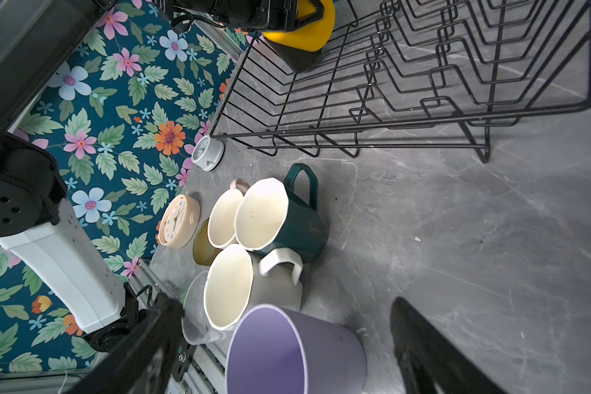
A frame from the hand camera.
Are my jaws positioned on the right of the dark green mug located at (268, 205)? Yep.
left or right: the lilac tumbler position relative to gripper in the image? Right.
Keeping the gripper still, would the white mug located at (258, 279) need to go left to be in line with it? Nope.
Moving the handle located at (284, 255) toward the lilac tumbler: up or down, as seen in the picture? Down.
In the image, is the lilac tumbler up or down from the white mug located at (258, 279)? Down.
